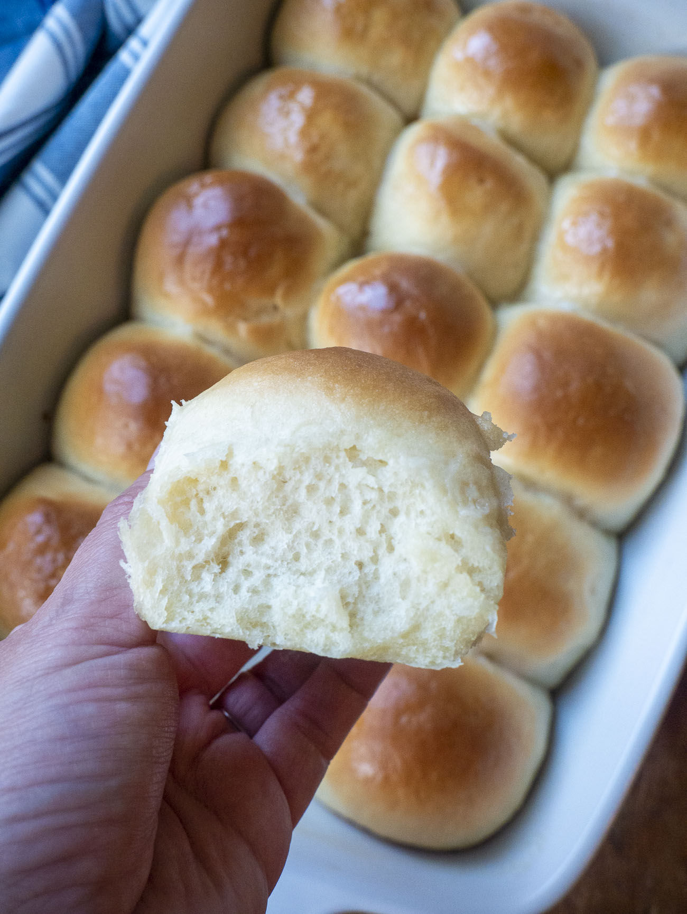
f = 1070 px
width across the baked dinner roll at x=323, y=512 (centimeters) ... 6.8
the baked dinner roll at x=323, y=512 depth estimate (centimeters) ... 19.5
